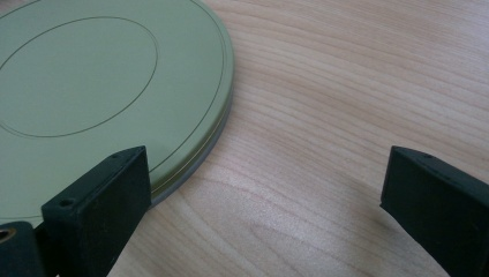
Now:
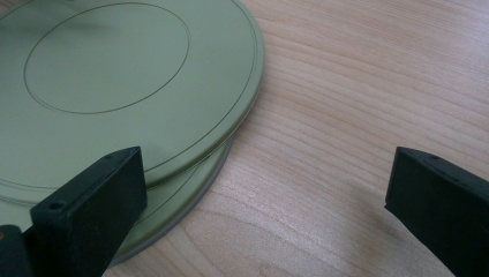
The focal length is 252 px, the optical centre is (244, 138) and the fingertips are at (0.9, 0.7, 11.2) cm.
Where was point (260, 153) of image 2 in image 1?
[252, 127]
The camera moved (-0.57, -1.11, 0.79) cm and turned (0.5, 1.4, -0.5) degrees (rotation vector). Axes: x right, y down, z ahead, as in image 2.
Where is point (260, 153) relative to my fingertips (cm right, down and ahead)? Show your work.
Match in image 1: (252, 127)
Lens distortion: small
Without the rotation = (252, 127) rotated by (-0.5, -1.4, 0.5) degrees = (246, 129)
Shift in y = 129 - 153 = -24 px
Pixels from centre = 129 - 138 = -9 px
Depth = (focal length · move down - pixels from centre · move ahead) / shift = (252 · (-1.11) - (-9) · 0.79) / (-24) = (-279.72 - (-7.11)) / (-24) = -272.61 / (-24) = 11.4 cm
Right of the camera = (x - centre x) · depth / focal length = (260 - 244) · 11.4 / 252 = 0.7 cm
Down from the camera = (y - centre y) · depth / focal length = (153 - 138) · 11.4 / 252 = 0.7 cm
From the fingertips = (right, down, depth) - fingertips = (0.7, 0.7, 11.4) - (0.9, 0.7, 11.2) = (-0.2, 0.0, 0.2) cm
Between the fingers? yes
